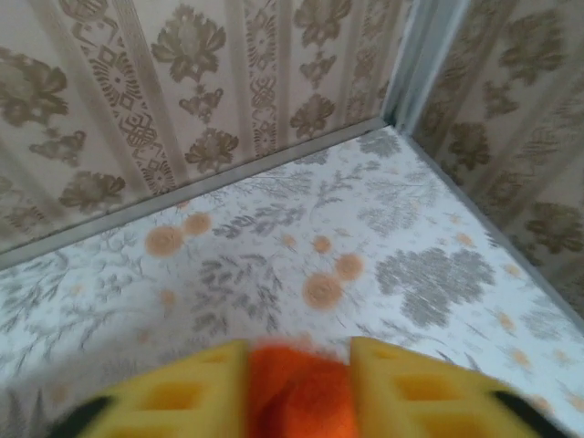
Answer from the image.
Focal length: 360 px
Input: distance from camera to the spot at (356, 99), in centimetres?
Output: 49.1 cm
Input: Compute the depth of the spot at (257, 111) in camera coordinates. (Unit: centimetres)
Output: 42.1 cm
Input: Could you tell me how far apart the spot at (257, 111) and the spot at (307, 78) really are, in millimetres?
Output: 70 mm
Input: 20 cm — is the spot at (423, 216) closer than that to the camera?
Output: nope
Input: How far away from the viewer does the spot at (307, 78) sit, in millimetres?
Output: 418 mm
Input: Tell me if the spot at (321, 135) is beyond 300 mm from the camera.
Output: yep
